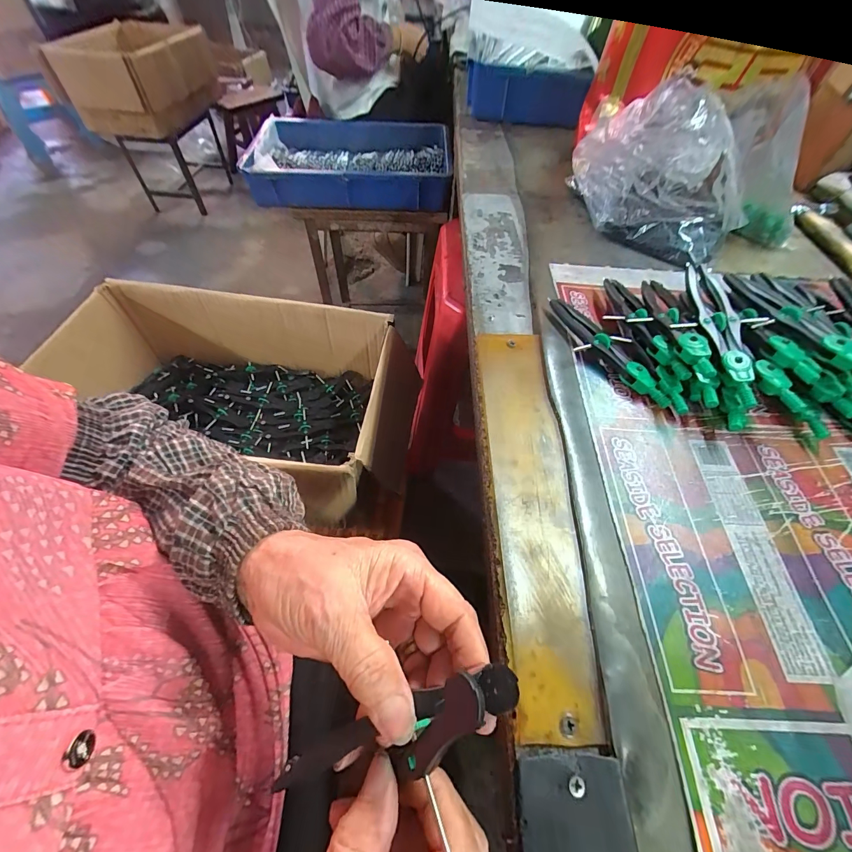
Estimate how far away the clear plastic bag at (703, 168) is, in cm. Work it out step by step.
Endpoints: (571, 166), (797, 166)
Real span ~ 25.6 cm
Apparent span = 797 - 571 = 226 px
Focal length ~ 370 px
Depth = focal length * real span / apparent span = 370 * 25.6 / 226 = 41.9 cm
